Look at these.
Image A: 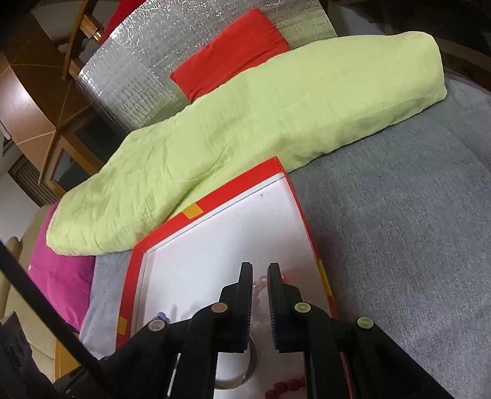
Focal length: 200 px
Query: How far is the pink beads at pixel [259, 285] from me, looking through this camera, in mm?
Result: 159 mm from the camera.
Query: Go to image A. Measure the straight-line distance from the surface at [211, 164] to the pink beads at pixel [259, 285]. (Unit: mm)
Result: Straight line: 159 mm.
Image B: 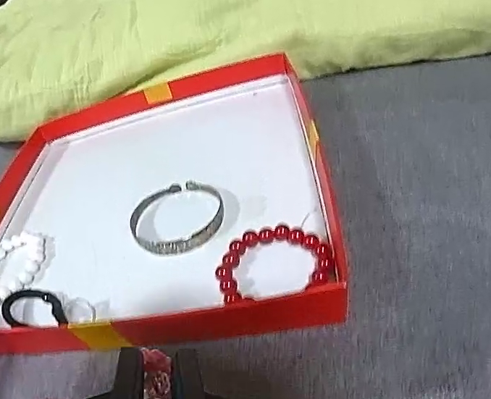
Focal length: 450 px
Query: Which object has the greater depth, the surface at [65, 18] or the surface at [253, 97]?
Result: The surface at [65, 18], it's more distant.
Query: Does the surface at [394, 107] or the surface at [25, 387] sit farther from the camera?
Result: I'd go with the surface at [394, 107].
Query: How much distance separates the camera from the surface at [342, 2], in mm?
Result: I'd estimate 388 mm.
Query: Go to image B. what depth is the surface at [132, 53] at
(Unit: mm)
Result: Around 420 mm.
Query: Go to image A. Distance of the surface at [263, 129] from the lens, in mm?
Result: Approximately 222 mm.
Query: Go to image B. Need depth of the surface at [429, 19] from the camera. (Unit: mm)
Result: About 364 mm.
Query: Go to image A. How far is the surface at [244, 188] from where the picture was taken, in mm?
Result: I'd estimate 235 mm.
